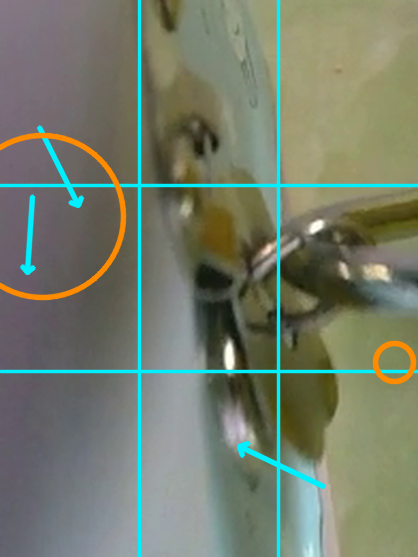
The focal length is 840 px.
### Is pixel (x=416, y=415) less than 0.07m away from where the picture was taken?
no

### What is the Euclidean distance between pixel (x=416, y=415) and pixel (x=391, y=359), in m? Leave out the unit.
0.008

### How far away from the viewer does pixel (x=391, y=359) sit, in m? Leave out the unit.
0.102

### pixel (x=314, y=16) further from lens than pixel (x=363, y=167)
yes

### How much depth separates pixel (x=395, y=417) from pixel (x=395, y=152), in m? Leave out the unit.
0.022

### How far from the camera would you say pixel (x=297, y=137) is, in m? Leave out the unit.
0.126

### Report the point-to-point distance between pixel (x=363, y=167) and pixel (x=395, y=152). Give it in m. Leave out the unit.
0.005

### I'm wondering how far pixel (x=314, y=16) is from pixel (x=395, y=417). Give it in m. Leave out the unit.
0.076

